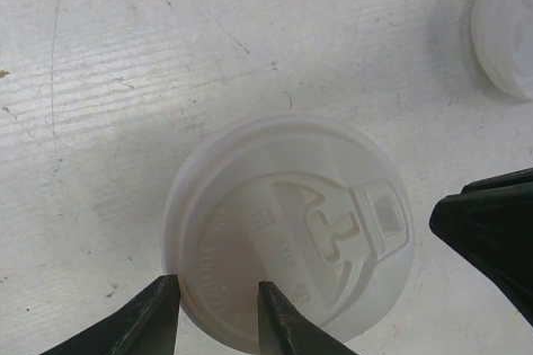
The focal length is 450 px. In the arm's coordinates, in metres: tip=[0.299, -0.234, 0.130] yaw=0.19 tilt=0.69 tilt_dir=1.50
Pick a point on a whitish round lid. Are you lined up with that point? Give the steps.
Whitish round lid: at (290, 201)
Where the gripper would land, going straight down: (216, 288)
Error right in the picture ≈ 0.023 m
Error up in the picture ≈ 0.029 m
Picture right, in the arm's axes = (cos(yaw), sin(yaw)) = (cos(0.19), sin(0.19)) = (0.982, 0.189)
Picture up, in the arm's axes = (-sin(yaw), cos(yaw)) = (-0.189, 0.982)
Move = error right × picture right + error up × picture up = 0.023 × (0.982, 0.189) + 0.029 × (-0.189, 0.982) = (0.017, 0.033) m
Goal = tip + move = (0.299, -0.234) + (0.017, 0.033) = (0.316, -0.201) m
Length of the move = √(0.017² + 0.033²) = 0.037 m
Lined up (within 0.02 m)? 0.037 ≥ 0.02, so no
